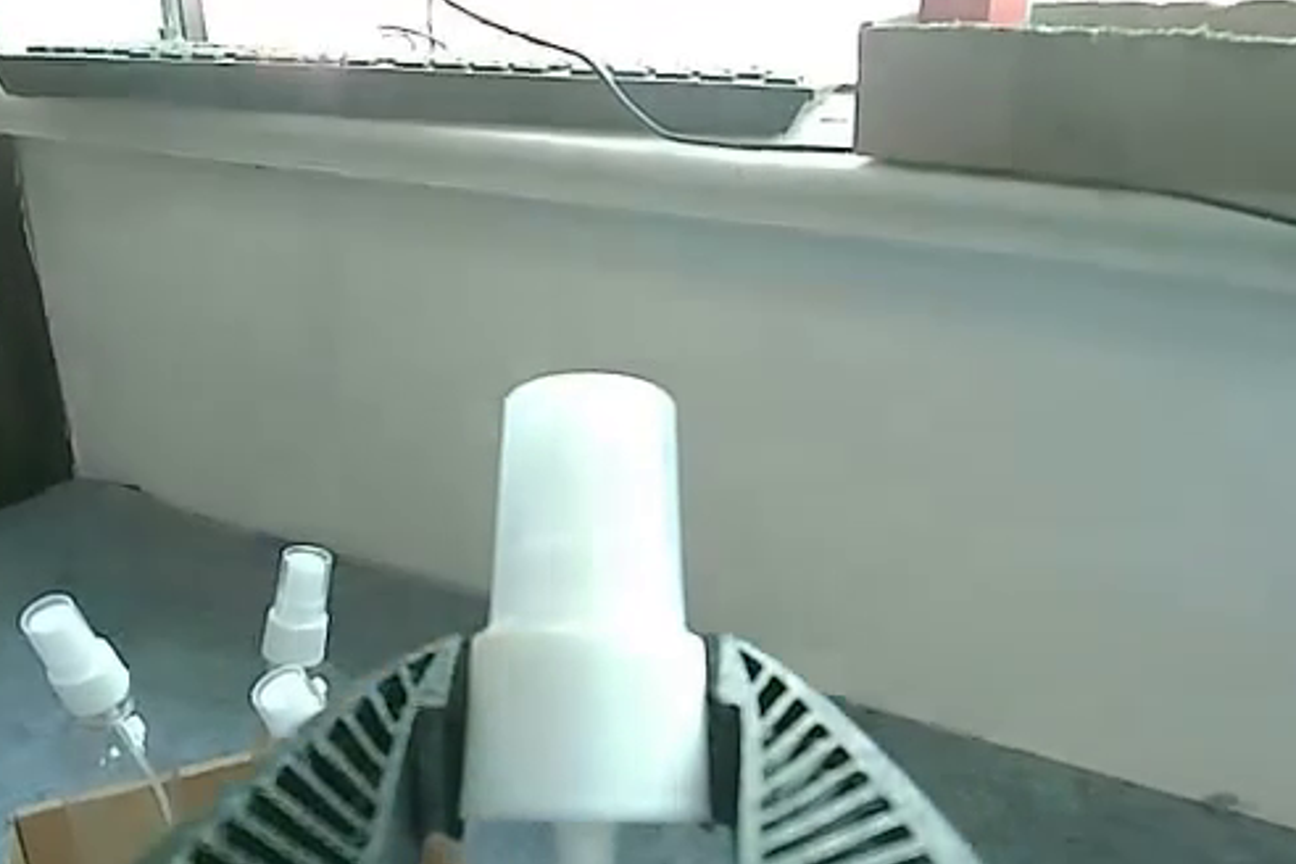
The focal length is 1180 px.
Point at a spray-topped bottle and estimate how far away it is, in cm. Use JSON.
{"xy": [291, 694], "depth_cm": 35.6}
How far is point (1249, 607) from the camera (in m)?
0.472
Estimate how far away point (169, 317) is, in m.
0.729
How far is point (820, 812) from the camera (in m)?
0.100
